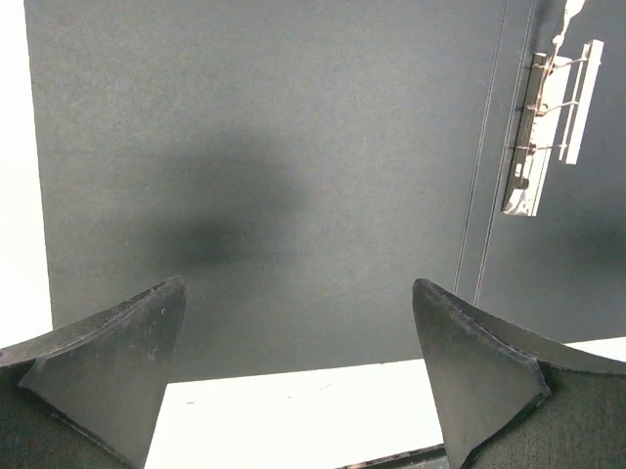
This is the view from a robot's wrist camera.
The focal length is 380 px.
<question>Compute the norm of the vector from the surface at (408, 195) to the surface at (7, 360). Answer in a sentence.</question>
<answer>That's roughly 199 mm.</answer>
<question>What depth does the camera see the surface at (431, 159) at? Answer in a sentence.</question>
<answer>That's 226 mm.</answer>
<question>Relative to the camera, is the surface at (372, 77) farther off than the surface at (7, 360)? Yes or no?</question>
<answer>yes</answer>
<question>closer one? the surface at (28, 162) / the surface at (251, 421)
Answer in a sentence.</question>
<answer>The surface at (28, 162) is nearer the lens.</answer>
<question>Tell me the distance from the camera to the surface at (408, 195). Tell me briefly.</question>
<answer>Maybe 228 mm.</answer>
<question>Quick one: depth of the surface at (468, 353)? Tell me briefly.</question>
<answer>Depth: 97 mm.</answer>
